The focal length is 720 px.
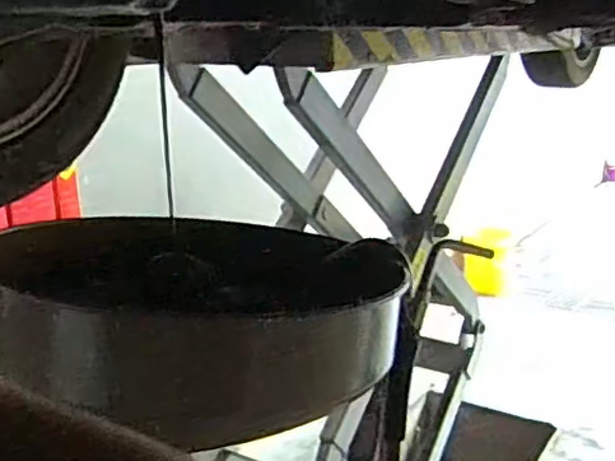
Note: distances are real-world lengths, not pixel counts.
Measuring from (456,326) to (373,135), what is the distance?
2.325ft

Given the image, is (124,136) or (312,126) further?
(124,136)

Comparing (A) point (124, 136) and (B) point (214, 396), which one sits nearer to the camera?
(B) point (214, 396)

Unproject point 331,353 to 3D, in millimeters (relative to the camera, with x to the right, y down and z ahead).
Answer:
(23, 111, 648)

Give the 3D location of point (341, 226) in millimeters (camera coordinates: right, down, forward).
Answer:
(102, -12, 2084)

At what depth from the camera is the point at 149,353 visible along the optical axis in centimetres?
63.8

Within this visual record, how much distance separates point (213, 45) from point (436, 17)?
2.893 ft

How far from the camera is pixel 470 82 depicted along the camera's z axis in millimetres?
2115

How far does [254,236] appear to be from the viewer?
883mm

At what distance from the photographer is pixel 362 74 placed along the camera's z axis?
2280mm

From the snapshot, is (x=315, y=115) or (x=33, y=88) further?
(x=315, y=115)

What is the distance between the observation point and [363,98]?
7.593ft

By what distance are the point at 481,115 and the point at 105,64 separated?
4.265 feet

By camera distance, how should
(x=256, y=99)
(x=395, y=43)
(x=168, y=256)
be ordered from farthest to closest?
(x=256, y=99) → (x=395, y=43) → (x=168, y=256)

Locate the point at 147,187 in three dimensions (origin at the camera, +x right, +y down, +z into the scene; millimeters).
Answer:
(-444, -118, 2064)

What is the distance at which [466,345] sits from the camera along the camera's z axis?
2.448 metres

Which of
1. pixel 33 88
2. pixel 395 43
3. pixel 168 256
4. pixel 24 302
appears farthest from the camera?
pixel 395 43

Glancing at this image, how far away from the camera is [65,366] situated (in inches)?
24.30

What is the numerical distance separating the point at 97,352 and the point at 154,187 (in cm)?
146.6

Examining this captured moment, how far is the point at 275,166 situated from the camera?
75.77 inches

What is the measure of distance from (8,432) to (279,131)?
5.843ft

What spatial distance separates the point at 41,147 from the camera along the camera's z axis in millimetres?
1077

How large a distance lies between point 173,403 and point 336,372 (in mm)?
146
